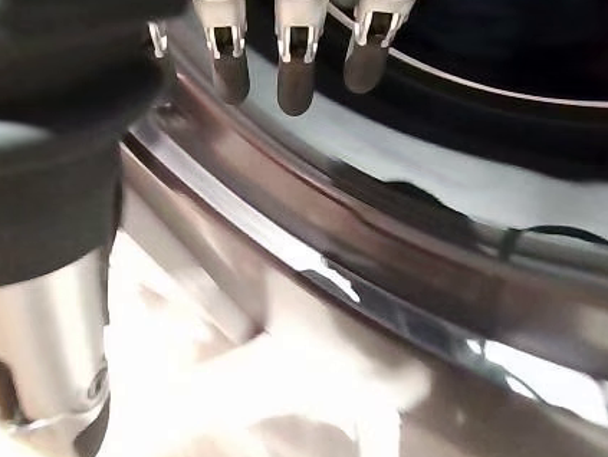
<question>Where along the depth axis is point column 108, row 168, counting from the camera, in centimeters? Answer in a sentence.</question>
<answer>The z-distance from the camera to point column 108, row 168 is 6.4 cm.</answer>
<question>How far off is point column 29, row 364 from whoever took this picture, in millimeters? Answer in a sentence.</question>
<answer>From the viewpoint of this photo, point column 29, row 364 is 70 mm away.</answer>
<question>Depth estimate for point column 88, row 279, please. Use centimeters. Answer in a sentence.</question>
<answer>The distance between the lens and point column 88, row 279 is 7.1 cm.</answer>
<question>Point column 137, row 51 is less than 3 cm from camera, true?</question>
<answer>No.</answer>
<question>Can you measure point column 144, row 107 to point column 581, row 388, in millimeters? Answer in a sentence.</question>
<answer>The direct distance between point column 144, row 107 and point column 581, row 388 works out to 179 mm.</answer>
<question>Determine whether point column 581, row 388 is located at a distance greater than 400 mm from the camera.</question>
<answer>No.</answer>
